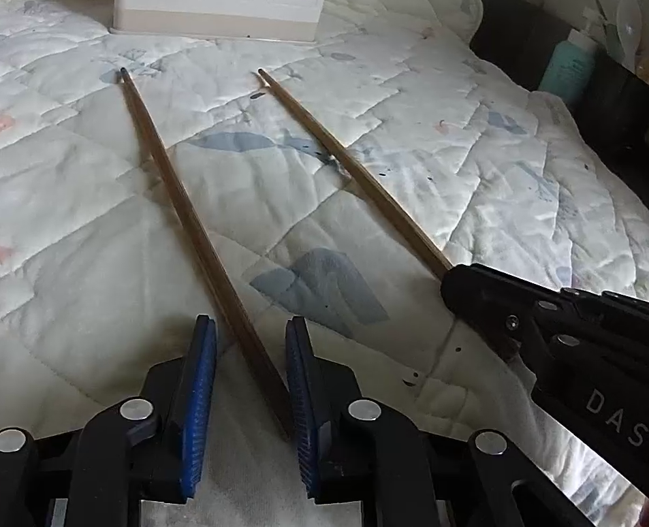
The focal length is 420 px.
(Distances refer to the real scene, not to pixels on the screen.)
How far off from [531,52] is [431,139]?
1.659 feet

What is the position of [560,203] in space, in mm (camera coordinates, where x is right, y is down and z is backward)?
(170, -37, -264)

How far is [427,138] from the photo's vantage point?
0.881 ft

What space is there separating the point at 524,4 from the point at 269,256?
2.166 ft

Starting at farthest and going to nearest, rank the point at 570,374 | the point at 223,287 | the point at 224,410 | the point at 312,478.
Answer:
the point at 223,287 > the point at 224,410 > the point at 570,374 > the point at 312,478

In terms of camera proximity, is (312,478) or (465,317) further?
(465,317)

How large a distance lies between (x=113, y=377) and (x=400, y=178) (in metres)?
0.17

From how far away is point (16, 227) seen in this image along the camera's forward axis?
0.418ft

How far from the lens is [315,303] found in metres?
0.15

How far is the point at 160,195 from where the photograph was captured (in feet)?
0.53

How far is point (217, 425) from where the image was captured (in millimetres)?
107

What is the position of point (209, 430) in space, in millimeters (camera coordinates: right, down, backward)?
(-30, 46, -106)

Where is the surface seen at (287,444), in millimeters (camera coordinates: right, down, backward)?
(-9, 51, -110)

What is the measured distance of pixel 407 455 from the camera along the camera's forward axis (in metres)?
0.07

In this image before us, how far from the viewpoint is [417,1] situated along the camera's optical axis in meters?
0.48

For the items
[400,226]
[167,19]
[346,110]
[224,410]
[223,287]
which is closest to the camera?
[224,410]

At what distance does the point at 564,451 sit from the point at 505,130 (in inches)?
11.00

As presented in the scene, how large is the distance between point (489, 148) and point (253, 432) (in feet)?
0.86

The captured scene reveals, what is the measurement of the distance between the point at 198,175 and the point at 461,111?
0.25 m

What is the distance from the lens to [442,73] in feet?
1.33

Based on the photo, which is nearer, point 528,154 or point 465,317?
point 465,317

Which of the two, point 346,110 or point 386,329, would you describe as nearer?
point 386,329

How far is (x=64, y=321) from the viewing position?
112 mm
